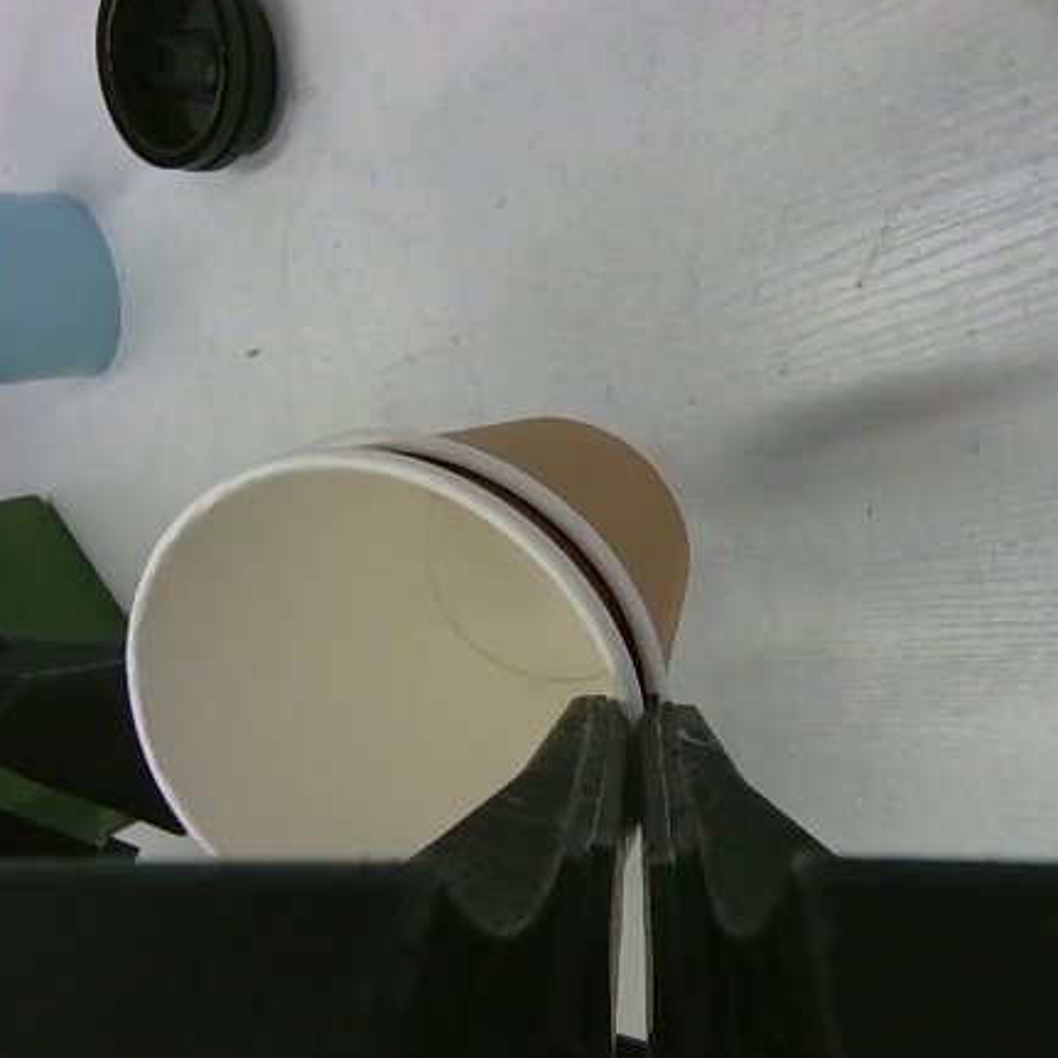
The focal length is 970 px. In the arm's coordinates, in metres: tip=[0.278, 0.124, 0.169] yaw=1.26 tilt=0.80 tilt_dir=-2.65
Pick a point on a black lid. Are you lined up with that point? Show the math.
Black lid: at (185, 45)
Spot straight below the gripper: (974, 447)
Error right in the image ≈ -0.357 m
Error up in the image ≈ 0.128 m
Image right, in the arm's axes = (cos(yaw), sin(yaw)) = (cos(1.26), sin(1.26)) = (0.306, 0.952)
Image up, in the arm's axes = (-sin(yaw), cos(yaw)) = (-0.952, 0.306)
Move = error right × image right + error up × image up = -0.357 × (0.306, 0.952) + 0.128 × (-0.952, 0.306) = (-0.231, -0.301) m
New position = tip + move = (0.278, 0.124) + (-0.231, -0.301) = (0.047, -0.177) m
Length of the move = √((-0.231)² + (-0.301)²) = 0.379 m
Lined up (within 0.02 m)? 0.379 ≥ 0.02, so no
